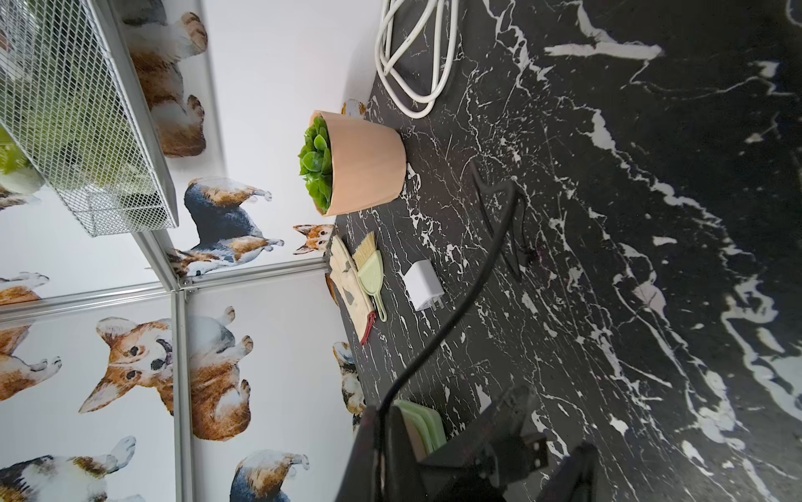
Hey, how wide's the green plant at column 315, row 152? Answer in a sentence.
My estimate is 4.1 centimeters.
What's the z-distance of the white charger block from the camera? Answer in a sentence.
That's 38.0 centimeters.
